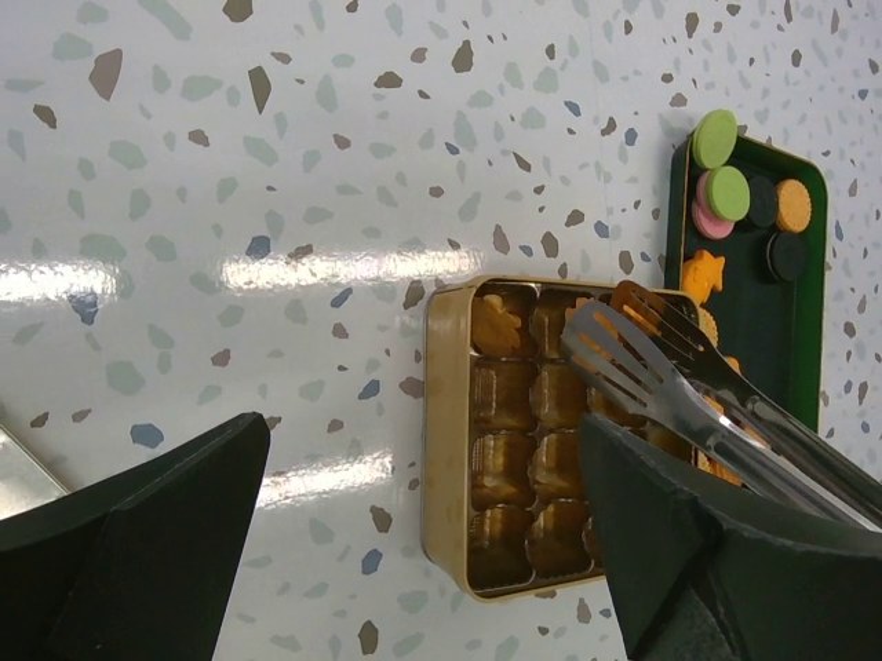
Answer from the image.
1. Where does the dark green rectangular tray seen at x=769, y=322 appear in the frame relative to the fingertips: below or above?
above
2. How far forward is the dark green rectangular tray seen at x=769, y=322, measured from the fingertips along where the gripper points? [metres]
about 0.246 m
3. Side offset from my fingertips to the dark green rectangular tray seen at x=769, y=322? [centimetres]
29.8 cm to the right
